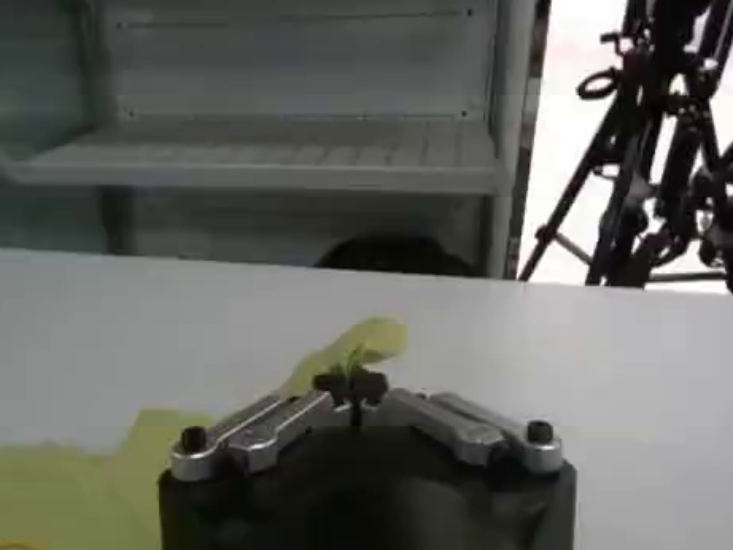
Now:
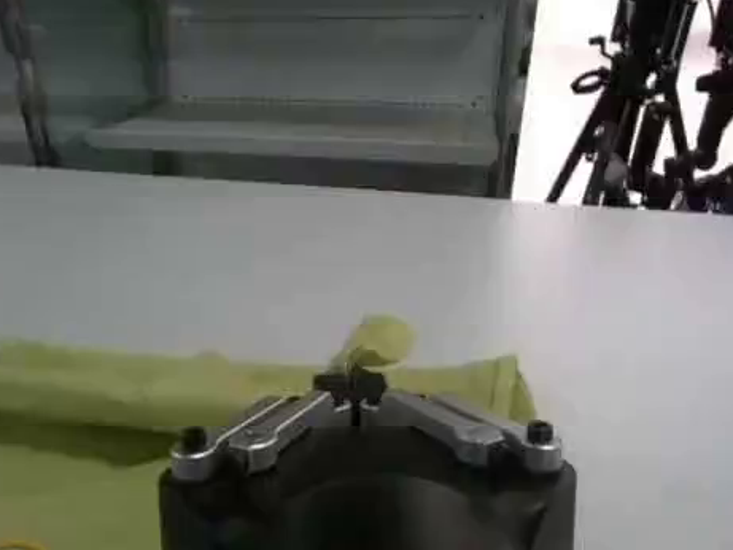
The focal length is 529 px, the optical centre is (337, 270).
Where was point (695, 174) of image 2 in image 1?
[729, 191]
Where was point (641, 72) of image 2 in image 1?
[665, 73]
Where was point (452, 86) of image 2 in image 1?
[438, 94]
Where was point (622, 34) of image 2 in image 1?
[641, 28]
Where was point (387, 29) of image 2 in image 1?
[360, 30]
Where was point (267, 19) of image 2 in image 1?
[221, 22]
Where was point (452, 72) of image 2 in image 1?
[437, 77]
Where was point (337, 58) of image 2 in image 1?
[304, 64]
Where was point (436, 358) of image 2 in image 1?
out of view
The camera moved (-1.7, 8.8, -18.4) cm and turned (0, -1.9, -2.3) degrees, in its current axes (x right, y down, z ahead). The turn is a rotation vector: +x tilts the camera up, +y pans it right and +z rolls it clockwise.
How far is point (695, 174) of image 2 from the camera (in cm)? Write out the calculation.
Same point in image 1: (729, 191)
Lens distortion: small
Corrected for the turn = (729, 191) rotated by (0, 1.9, 2.3) degrees = (760, 206)
Shift in x = 760 - 695 = 65 px
Pixels from centre = 760 - 337 = 423 px
Depth = (focal length × move right - pixels from centre × move ahead) / shift = (529 × (-1.7) - 423 × (-18.4)) / 65 = (-899.3 - (-7783.2)) / 65 = 6883.9 / 65 = 105.9 cm
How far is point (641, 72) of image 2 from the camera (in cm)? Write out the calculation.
Same point in image 1: (665, 73)
Lens distortion: small
Corrected for the turn = (665, 73) rotated by (0, 1.9, 2.3) degrees = (698, 83)
Shift in x = 698 - 641 = 57 px
Pixels from centre = 698 - 337 = 361 px
Depth = (focal length × move right - pixels from centre × move ahead) / shift = (529 × (-1.7) - 361 × (-18.4)) / 57 = (-899.3 - (-6642.4)) / 57 = 5743.1 / 57 = 100.8 cm
